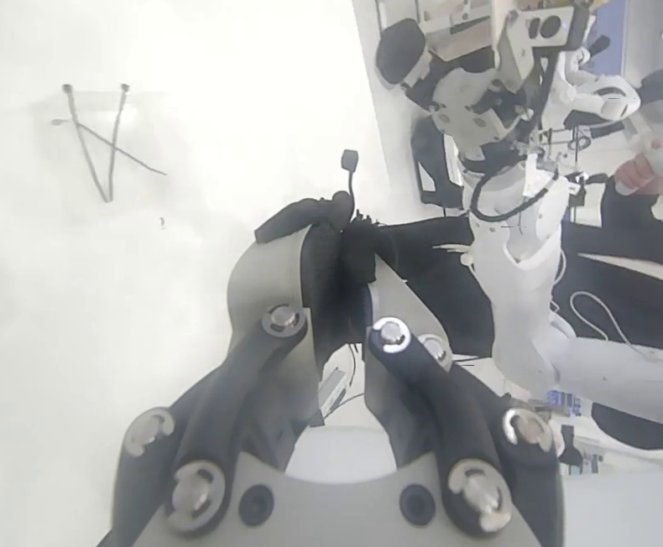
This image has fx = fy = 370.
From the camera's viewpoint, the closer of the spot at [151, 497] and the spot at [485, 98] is the spot at [151, 497].
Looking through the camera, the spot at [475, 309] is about 86 centimeters away.
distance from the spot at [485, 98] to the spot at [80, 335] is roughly 38 centimeters
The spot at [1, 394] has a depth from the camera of 28 centimeters.
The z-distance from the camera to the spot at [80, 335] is 32 centimeters.
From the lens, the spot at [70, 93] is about 29 centimeters away.
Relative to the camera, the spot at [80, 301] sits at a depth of 32 centimeters.
